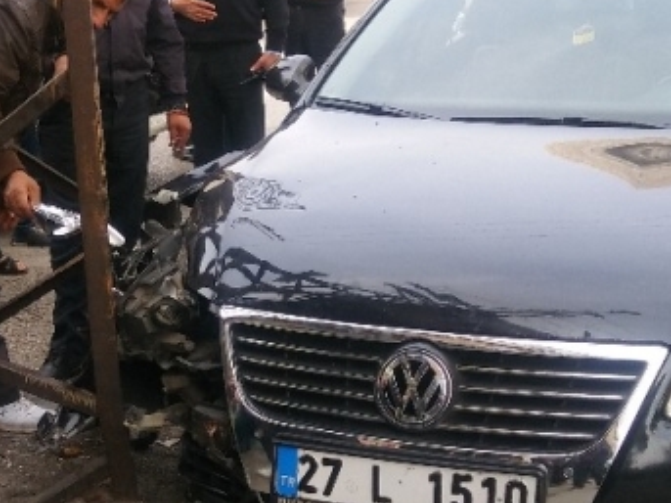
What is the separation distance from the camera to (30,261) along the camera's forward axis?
6.42 meters

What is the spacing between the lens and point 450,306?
2717mm

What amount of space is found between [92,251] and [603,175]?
4.32 feet

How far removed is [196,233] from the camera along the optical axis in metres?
3.27

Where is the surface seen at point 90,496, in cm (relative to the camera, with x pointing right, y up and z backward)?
(-68, -68, -365)

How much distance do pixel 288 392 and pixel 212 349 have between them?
0.23 metres

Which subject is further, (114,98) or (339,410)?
(114,98)

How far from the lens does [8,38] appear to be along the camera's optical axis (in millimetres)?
3698

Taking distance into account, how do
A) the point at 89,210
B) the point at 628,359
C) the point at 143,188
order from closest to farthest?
the point at 628,359, the point at 89,210, the point at 143,188

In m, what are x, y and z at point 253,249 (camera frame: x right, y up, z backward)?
(-0.19, 0.00, -3.04)

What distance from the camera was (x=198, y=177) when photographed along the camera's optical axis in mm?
4043

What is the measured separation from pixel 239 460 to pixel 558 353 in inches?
30.3

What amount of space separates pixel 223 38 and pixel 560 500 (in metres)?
4.00

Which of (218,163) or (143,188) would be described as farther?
(143,188)

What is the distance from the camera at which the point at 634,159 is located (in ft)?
11.0

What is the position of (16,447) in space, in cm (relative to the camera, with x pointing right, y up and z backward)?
(-100, -61, -409)

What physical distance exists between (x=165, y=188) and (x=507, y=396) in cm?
178

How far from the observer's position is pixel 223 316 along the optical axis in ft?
9.58

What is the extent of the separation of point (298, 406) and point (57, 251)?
1929 millimetres

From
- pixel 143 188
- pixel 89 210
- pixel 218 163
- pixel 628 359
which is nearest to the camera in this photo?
pixel 628 359

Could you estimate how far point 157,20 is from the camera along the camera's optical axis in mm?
4987

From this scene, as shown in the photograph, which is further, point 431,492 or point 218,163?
point 218,163

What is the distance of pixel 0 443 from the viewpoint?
13.5ft
